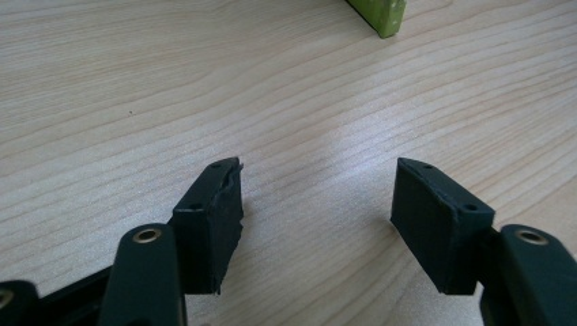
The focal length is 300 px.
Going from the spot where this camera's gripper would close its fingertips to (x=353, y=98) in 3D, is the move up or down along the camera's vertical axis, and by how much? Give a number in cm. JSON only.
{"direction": "up", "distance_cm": 3.8}

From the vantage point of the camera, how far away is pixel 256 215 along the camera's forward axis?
4.25 inches

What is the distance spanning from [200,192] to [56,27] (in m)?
0.154

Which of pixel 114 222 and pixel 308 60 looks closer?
pixel 114 222

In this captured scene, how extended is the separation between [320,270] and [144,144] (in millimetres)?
85

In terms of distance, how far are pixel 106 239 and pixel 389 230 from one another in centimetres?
10.0

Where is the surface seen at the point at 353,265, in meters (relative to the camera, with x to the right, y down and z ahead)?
(0.022, 0.035, 0.100)

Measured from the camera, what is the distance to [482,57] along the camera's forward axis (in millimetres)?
159

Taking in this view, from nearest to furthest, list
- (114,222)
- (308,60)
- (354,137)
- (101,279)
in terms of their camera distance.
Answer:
(101,279) < (114,222) < (354,137) < (308,60)

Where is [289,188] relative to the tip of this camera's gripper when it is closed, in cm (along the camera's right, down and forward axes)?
(-1.0, 0.2, 0.1)

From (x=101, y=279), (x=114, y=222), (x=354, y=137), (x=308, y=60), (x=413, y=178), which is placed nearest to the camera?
(x=101, y=279)

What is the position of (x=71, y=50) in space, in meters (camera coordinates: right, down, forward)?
(-0.109, -0.057, 0.147)

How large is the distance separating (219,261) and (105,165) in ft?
0.246

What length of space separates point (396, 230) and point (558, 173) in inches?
3.07

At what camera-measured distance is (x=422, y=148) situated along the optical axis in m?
0.126

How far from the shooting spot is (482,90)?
14.6cm

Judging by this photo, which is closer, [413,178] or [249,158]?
[413,178]

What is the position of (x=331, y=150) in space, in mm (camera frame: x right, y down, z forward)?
(17, -6, 124)

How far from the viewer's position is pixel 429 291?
97 millimetres

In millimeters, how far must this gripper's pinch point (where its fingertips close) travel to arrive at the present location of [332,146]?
21

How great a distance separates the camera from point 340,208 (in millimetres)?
111

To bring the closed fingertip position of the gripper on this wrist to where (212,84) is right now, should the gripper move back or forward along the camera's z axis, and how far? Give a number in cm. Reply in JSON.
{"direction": "forward", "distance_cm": 2.6}

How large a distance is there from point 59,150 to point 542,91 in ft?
0.734

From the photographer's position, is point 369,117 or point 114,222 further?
point 369,117

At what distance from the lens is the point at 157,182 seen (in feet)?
0.369

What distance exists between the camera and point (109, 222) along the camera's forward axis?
0.104 m

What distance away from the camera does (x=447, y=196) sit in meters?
0.069
